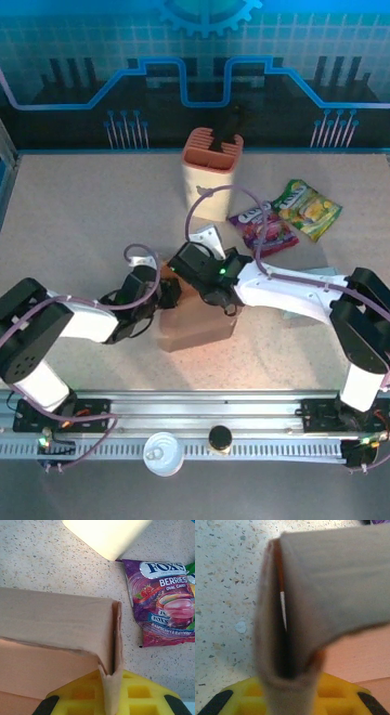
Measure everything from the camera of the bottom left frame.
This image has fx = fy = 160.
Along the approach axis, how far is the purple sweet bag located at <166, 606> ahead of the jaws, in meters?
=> 0.157 m
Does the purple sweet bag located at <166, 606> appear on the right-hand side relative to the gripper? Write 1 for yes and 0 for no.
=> 1
